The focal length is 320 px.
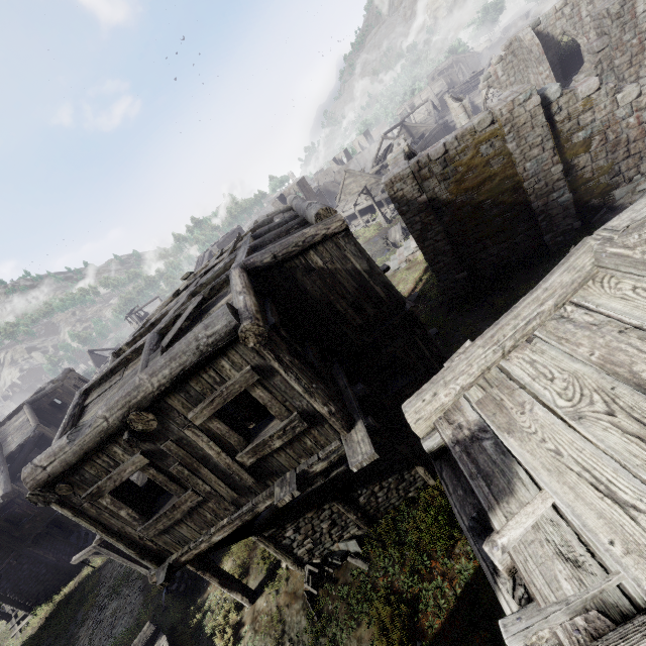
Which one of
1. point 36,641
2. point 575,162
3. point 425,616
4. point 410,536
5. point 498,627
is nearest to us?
point 498,627

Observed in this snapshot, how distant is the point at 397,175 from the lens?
1374 centimetres

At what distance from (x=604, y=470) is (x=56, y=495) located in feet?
23.7

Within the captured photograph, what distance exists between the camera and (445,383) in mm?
3252

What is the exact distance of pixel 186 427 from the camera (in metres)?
5.29

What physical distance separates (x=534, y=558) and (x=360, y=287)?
583 cm

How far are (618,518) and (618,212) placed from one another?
15.6 meters

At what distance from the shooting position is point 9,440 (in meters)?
21.4

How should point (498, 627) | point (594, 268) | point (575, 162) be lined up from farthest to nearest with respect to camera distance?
point (575, 162) → point (498, 627) → point (594, 268)

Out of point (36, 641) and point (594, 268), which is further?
point (36, 641)

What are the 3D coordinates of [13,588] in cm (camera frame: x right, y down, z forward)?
(-1860, 1599, 1942)

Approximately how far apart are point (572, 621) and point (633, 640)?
28 centimetres

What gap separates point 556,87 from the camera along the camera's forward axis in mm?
11320

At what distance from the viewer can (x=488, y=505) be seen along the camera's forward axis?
2340 mm

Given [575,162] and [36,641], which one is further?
[36,641]

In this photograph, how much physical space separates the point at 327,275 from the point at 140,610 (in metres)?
17.3

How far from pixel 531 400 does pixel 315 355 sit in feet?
14.5

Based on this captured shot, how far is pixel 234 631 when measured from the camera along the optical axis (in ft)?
33.3

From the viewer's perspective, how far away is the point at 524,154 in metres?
12.4

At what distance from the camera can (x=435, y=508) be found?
29.4ft

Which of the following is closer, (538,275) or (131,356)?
(131,356)

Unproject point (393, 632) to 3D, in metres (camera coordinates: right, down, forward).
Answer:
(1.59, 7.02, 7.32)

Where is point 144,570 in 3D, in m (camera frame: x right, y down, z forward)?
(-6.66, 9.27, 12.08)
